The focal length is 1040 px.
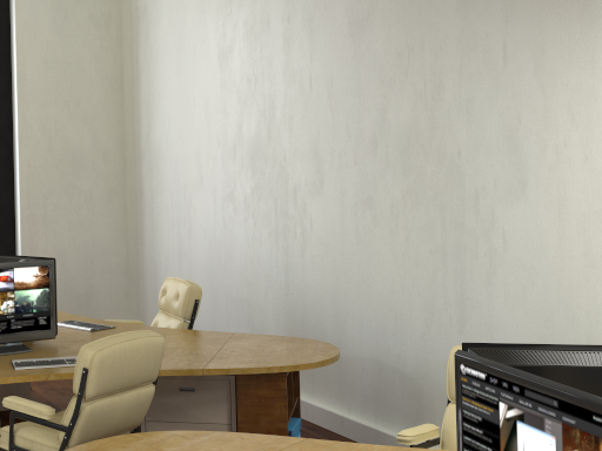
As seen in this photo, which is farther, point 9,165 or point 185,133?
point 9,165

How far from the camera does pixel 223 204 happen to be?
890cm

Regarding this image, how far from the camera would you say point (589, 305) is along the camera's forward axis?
549 centimetres

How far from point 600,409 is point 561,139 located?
3020 mm

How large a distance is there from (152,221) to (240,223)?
6.26 feet

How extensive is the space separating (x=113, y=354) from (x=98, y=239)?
18.9 feet

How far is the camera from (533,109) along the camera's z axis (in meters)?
5.72

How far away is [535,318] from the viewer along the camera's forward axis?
5.81 m

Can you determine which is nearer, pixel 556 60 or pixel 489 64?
pixel 556 60

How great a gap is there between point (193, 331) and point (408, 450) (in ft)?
10.1

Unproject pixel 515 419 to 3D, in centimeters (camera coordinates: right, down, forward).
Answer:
(58, 54, 310)

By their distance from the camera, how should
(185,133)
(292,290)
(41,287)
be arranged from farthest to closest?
(185,133) > (292,290) > (41,287)

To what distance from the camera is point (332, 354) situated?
6.38 metres

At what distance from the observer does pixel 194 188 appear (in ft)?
30.8

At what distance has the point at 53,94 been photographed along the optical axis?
10.5 meters

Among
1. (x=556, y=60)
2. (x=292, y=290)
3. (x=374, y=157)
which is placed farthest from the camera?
(x=292, y=290)

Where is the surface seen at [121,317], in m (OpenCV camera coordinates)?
(-1.89, 0.98, 10.96)

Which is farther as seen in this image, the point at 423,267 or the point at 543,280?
the point at 423,267

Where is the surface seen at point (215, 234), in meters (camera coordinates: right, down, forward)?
(-0.74, 0.08, 9.07)

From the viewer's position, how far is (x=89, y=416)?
5.17m

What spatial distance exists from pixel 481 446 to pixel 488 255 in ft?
9.50

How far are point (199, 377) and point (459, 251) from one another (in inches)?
65.8

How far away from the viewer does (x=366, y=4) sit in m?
6.95
